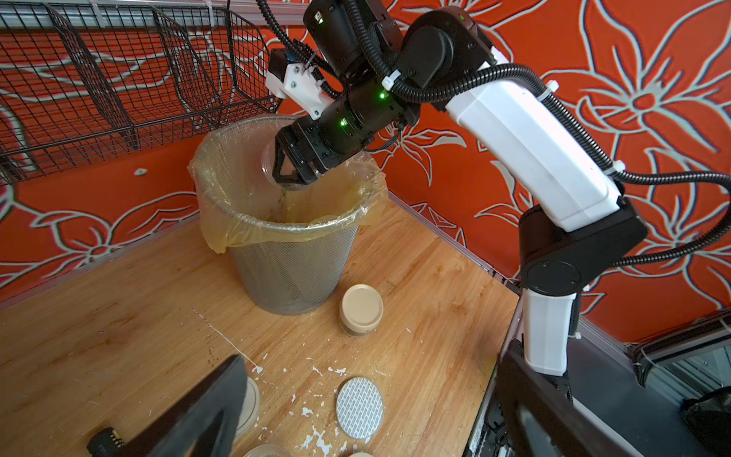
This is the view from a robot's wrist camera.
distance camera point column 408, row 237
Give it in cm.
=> 74.0
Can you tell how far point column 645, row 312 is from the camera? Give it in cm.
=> 60.2
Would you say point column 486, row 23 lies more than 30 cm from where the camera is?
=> Yes.
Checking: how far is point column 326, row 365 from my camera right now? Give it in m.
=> 0.476
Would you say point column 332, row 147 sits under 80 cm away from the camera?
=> Yes.
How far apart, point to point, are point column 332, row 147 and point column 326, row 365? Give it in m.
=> 0.372
